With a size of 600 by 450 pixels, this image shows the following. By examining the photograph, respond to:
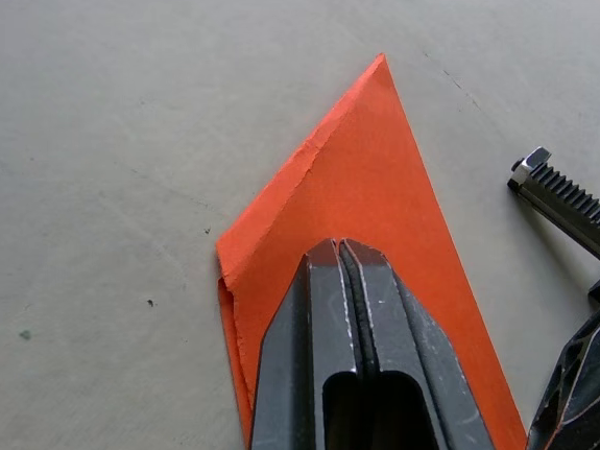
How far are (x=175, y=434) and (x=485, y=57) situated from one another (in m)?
0.18

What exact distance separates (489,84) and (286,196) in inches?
4.79

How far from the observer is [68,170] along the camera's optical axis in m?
0.09

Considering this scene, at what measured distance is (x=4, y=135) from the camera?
89 mm

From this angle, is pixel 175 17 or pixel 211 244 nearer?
pixel 211 244

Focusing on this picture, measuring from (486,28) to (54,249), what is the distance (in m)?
0.20

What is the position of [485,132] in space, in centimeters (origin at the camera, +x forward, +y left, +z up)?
(15.8, -7.2, 3.6)

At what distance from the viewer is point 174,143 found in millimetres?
104

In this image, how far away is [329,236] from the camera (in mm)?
101

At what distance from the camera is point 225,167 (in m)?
0.11

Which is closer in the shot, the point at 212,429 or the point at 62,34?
the point at 212,429

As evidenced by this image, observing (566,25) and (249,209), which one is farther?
(566,25)

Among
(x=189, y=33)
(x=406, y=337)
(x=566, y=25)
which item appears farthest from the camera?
(x=566, y=25)

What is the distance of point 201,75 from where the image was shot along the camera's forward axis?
11.5 cm

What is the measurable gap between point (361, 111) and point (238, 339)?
7.8 cm

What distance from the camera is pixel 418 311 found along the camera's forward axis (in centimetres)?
7.0

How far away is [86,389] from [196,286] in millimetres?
29

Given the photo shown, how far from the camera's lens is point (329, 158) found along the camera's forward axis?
11.1 centimetres

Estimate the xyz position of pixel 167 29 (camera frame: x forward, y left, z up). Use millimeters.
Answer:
(116, 38, 55)

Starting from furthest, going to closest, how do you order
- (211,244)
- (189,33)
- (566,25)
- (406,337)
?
(566,25) > (189,33) > (211,244) > (406,337)

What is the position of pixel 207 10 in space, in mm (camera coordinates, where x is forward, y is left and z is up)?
(124, 28, 65)

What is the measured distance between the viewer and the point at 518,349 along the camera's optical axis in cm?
12.1

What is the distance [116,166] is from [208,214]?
2.4 centimetres
